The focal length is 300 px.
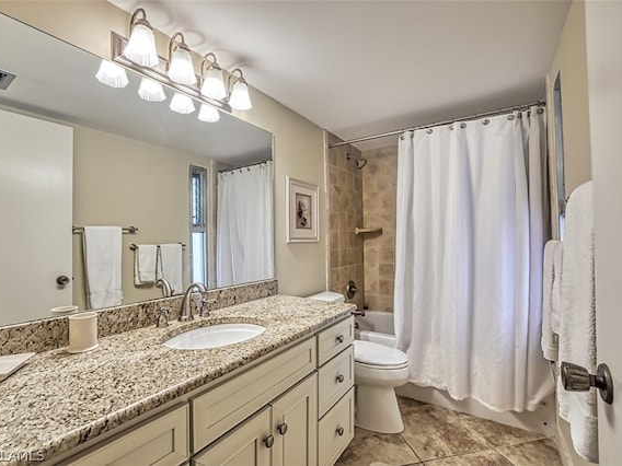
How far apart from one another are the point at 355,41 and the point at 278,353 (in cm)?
145

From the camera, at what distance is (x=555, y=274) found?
1247 mm

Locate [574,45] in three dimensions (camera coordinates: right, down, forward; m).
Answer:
(1.08, -0.77, 1.19)

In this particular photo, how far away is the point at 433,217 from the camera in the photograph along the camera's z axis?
2.19 metres

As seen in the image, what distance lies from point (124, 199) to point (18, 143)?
35 centimetres

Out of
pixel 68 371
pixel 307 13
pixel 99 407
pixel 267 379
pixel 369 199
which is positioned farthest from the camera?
pixel 369 199

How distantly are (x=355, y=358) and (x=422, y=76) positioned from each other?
1.82 metres

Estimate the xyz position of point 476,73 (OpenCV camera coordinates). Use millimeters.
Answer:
(973, -932, 1717)

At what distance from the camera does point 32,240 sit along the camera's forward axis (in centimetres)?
102

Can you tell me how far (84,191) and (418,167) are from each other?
205cm

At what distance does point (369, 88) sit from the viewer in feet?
6.18

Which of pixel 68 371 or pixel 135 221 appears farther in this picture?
pixel 135 221

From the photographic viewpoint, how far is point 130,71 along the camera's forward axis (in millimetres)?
1280

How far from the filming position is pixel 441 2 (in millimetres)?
1193

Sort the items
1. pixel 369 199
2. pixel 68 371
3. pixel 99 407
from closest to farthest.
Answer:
pixel 99 407, pixel 68 371, pixel 369 199

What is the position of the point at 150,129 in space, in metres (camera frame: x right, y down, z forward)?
(-0.73, -0.47, 1.38)

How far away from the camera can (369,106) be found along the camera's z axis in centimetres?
215

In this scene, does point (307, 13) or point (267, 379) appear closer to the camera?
point (267, 379)

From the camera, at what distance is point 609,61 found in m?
0.51

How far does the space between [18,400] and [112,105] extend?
3.50 feet

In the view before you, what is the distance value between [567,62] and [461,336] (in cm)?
165

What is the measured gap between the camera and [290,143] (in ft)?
7.14

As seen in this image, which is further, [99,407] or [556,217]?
[556,217]
